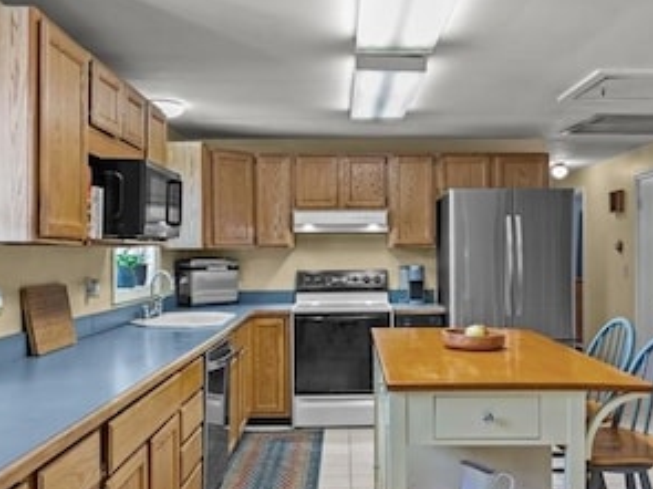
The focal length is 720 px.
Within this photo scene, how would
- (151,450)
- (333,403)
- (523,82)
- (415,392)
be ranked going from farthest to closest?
(333,403)
(523,82)
(151,450)
(415,392)

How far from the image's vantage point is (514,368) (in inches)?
96.5

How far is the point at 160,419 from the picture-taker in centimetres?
272

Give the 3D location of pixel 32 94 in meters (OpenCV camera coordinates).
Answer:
(-0.96, -0.49, 2.43)

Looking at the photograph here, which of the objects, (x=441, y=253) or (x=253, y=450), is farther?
(x=441, y=253)

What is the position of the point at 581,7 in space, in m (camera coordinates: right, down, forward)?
(1.03, -0.95, 2.87)

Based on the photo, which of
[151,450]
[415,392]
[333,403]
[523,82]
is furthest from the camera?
[333,403]

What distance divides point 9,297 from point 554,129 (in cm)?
420

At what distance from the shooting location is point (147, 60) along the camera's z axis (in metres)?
3.75

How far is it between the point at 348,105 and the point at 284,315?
5.54ft

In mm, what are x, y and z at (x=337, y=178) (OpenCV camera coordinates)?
(98, -534, 5841)

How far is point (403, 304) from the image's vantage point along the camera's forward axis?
581 cm

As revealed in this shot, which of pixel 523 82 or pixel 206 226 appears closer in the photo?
pixel 523 82

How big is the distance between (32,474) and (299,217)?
4.24 meters

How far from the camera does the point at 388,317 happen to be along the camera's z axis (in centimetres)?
534

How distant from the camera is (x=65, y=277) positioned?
3575 mm

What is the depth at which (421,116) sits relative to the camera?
5.12 m

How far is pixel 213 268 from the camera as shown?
564cm

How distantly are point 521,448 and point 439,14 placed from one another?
5.39ft

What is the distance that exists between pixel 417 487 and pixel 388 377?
539mm

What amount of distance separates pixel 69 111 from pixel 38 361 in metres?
1.00

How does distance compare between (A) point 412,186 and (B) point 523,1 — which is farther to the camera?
(A) point 412,186

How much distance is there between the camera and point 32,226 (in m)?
2.41
